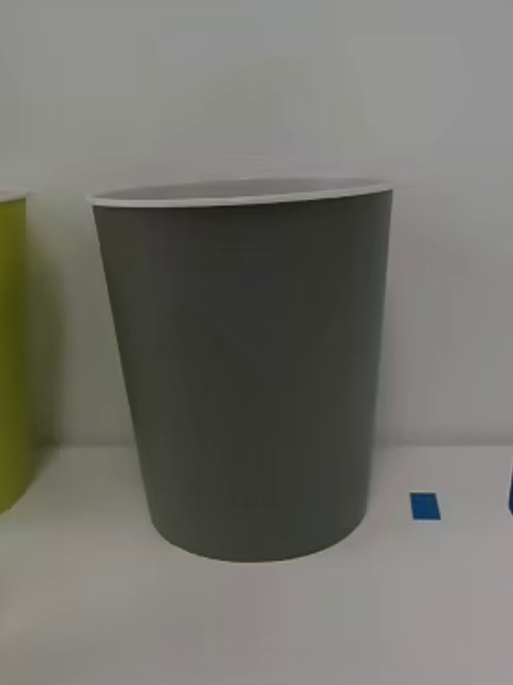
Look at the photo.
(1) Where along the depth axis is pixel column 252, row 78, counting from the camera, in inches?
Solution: 22
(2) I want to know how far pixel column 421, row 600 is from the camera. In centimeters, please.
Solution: 43
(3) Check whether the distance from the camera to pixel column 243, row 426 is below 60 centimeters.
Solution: yes
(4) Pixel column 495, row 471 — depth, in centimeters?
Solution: 58
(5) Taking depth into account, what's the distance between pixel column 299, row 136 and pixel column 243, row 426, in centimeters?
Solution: 25
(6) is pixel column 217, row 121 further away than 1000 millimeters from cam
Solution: no
